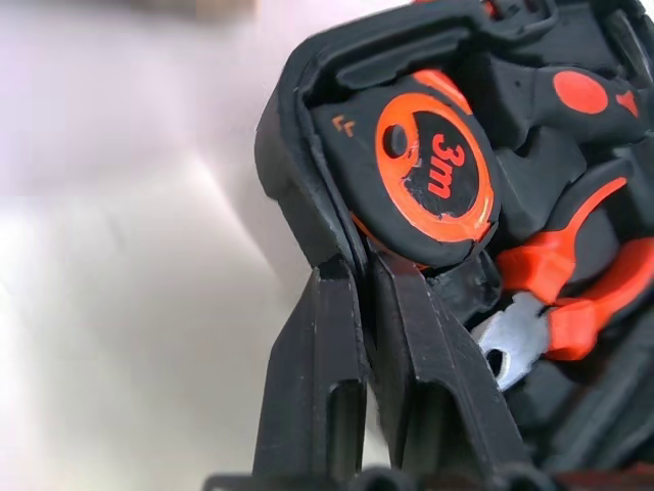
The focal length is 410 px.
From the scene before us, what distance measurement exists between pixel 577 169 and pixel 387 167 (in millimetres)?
87

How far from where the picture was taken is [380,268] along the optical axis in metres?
0.087

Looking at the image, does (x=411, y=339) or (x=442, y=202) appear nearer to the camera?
(x=411, y=339)

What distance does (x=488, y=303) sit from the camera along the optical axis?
0.385 feet

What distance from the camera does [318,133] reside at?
9.7cm

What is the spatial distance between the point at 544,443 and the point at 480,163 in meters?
0.086

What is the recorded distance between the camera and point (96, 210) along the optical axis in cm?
12.4

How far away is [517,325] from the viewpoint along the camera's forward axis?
117mm

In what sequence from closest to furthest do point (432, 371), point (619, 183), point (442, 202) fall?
point (432, 371) < point (442, 202) < point (619, 183)

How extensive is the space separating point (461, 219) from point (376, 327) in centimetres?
4.6

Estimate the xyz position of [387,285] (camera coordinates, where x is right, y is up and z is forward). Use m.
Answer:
(0.012, -0.008, 0.079)

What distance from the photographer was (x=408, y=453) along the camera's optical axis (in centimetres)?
6.7

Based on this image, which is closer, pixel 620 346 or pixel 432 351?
pixel 432 351

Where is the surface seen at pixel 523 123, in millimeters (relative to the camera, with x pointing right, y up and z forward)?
(65, 40, 131)

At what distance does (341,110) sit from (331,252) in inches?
1.42

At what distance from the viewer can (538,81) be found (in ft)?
0.447

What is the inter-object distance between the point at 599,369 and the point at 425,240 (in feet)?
0.255

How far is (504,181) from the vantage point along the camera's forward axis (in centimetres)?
12.8

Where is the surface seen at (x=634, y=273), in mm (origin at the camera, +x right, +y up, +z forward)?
(108, -9, 139)

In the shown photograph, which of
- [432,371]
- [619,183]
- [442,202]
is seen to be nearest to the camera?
[432,371]

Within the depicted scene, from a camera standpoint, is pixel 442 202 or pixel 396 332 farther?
pixel 442 202

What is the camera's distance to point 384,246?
0.097 m

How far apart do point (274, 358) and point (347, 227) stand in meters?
0.038
